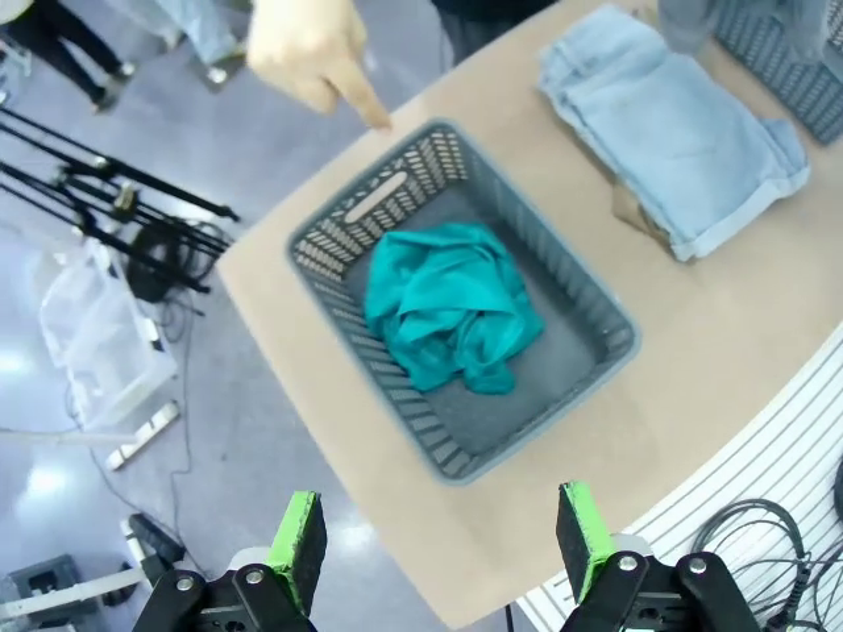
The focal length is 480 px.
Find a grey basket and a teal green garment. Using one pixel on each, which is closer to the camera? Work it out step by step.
Grey basket: at (437, 177), depth ≈ 53.3 cm
Teal green garment: at (449, 308), depth ≈ 46.4 cm
Depths: 46.4 < 53.3
Answer: teal green garment
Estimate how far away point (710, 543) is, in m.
0.459
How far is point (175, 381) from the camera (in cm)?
157.4
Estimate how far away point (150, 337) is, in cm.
147.1
